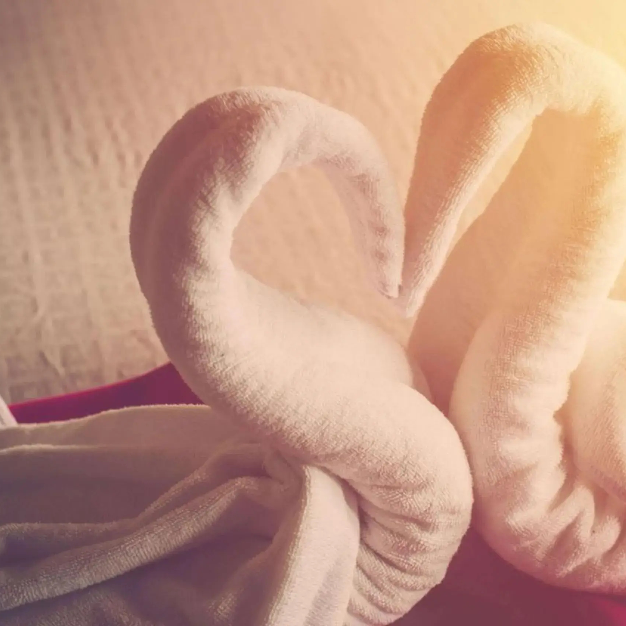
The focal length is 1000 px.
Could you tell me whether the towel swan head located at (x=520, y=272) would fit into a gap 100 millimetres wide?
Nope.

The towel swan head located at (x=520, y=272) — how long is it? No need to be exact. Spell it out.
Three hundred sixty-six millimetres.

